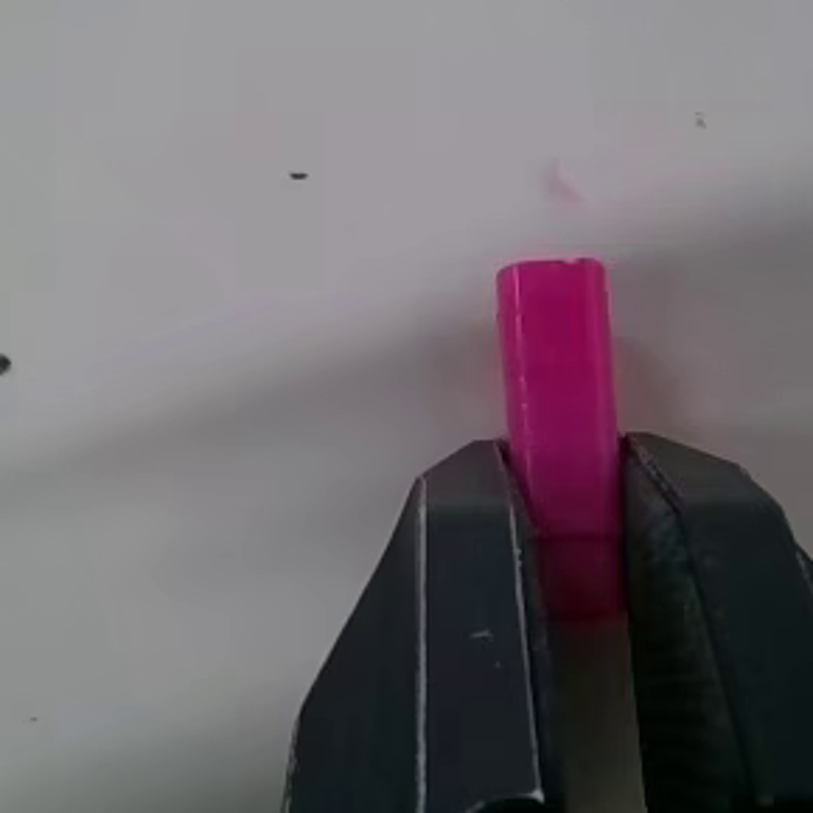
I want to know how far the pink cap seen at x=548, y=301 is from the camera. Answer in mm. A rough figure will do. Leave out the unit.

94

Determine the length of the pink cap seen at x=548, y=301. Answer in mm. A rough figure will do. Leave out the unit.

30

